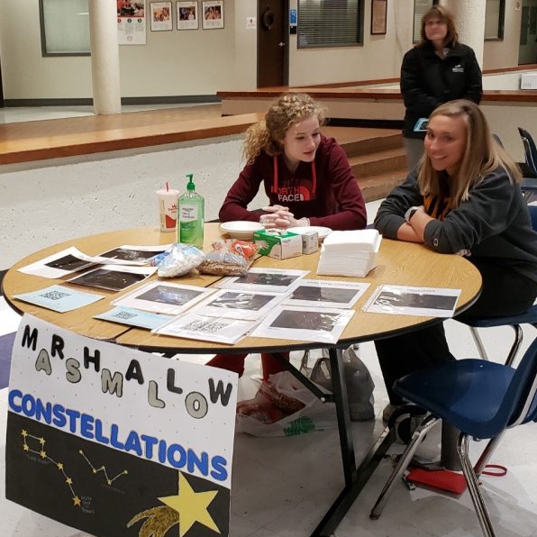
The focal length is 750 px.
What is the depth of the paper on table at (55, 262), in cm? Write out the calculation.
Endpoints: (19, 270), (99, 264)
Real size ≈ 24.8 cm
Apparent size = √((99 − 19)² + (270 − 264)²) = 80 px
Depth = focal length × real size / apparent size = 750 × 24.8 / 80 = 232.5 cm
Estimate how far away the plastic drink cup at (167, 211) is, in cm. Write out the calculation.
Endpoints: (167, 184), (163, 232)
Real size ≈ 17.1 cm
Apparent size = √((167 − 163)² + (232 − 184)²) = 48 px
Depth = focal length × real size / apparent size = 750 × 17.1 / 48 = 267.2 cm
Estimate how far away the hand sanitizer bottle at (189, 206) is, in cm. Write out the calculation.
Endpoints: (192, 173), (189, 245)
Real size ≈ 23.6 cm
Apparent size = √((192 − 189)² + (245 − 173)²) = 72 px
Depth = focal length × real size / apparent size = 750 × 23.6 / 72 = 245.8 cm
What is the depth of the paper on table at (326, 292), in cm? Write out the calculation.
Endpoints: (291, 291), (362, 295)
Real size ≈ 19.5 cm
Apparent size = √((362 − 291)² + (295 − 291)²) = 71 px
Depth = focal length × real size / apparent size = 750 × 19.5 / 71 = 206.0 cm
